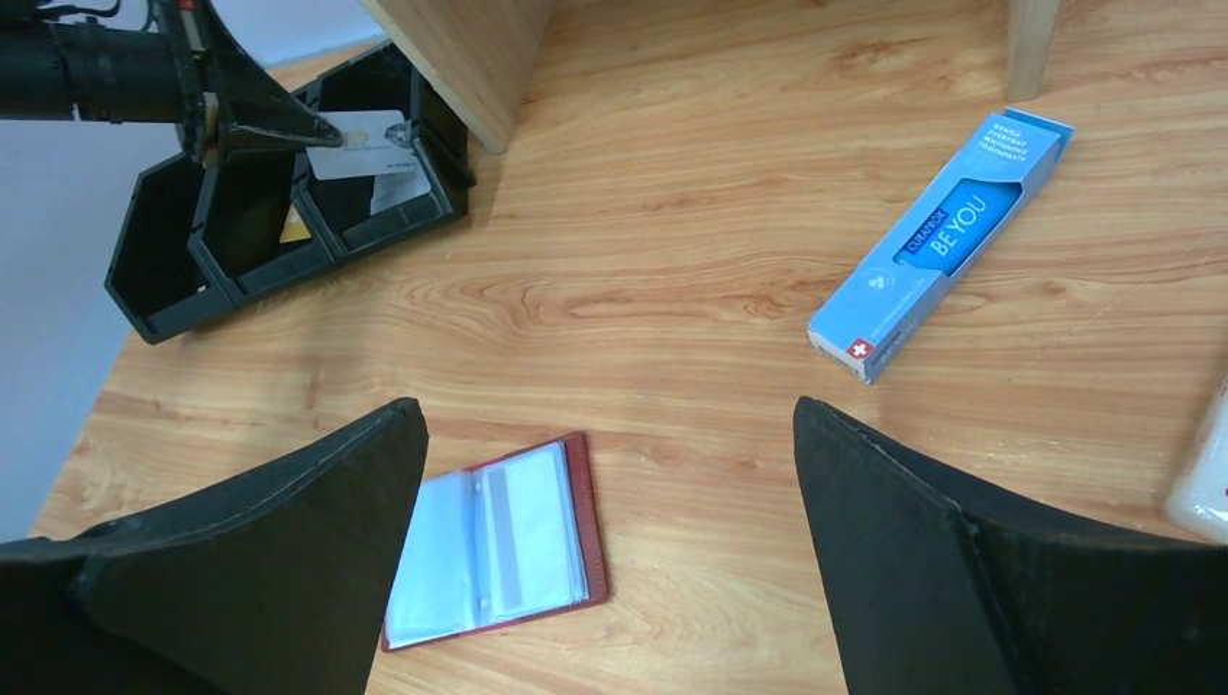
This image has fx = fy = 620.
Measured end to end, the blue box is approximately 174 mm.
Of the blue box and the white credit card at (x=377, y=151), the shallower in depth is the blue box.
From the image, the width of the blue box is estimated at 43 mm.
